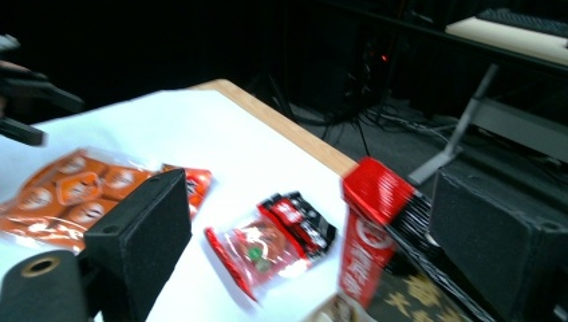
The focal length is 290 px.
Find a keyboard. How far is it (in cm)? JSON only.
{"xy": [545, 26], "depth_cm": 106.1}
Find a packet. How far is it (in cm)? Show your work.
Pixel: (279, 240)
Endpoints: (226, 268), (316, 210)
Size in the image = √((316 − 226)² + (268 − 210)²) = 107 px
Actual size ≈ 14.8 cm
Distance from the camera = focal length × actual size ÷ size in the image = 290 × 14.8 ÷ 107 = 40.1 cm
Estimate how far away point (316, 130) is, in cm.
178.3
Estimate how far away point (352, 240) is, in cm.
22.5
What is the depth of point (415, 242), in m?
0.173
